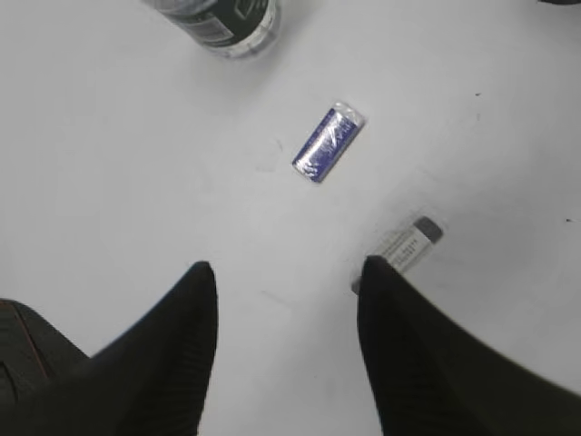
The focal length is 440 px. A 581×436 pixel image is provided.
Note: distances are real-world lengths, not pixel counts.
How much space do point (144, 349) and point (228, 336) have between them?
227 millimetres

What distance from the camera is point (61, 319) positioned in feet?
1.049

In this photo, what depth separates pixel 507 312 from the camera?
259mm

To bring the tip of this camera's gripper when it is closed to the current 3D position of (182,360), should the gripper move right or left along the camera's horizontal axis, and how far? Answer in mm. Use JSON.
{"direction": "left", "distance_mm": 21}

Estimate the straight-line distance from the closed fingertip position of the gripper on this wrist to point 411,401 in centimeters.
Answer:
4.8

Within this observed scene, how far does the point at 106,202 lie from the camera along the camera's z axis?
1.001 ft

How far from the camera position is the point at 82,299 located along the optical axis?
315mm

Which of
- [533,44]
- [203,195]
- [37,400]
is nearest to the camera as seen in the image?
[37,400]

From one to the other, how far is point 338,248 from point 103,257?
6.40 inches

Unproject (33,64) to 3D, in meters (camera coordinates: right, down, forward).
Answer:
(-0.178, -0.094, 0.309)

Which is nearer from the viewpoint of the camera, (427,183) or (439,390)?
(439,390)

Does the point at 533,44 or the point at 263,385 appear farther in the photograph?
the point at 263,385

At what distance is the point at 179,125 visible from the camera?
291 millimetres

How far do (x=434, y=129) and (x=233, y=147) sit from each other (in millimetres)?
123

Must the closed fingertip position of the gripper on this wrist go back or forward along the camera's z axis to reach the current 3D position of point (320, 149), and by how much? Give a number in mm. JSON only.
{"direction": "forward", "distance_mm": 146}

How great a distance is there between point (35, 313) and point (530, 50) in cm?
36.5

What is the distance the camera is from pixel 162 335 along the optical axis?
0.082m

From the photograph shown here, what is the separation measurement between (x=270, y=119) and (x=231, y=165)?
1.53 inches

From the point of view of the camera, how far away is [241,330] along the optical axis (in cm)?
29.2

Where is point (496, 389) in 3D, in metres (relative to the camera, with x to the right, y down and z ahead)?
(0.029, 0.027, 0.065)

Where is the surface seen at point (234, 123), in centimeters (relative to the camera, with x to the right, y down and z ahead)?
(-3.7, -4.9, 28.4)

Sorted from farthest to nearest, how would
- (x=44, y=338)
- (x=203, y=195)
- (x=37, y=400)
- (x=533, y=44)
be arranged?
(x=44, y=338)
(x=203, y=195)
(x=533, y=44)
(x=37, y=400)

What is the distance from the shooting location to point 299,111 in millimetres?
275

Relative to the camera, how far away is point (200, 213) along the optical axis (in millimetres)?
292

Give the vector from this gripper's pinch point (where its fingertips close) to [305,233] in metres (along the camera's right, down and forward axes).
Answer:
(0.009, -0.005, 0.158)

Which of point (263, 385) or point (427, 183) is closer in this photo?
point (427, 183)

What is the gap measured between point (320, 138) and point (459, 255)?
4.21 inches
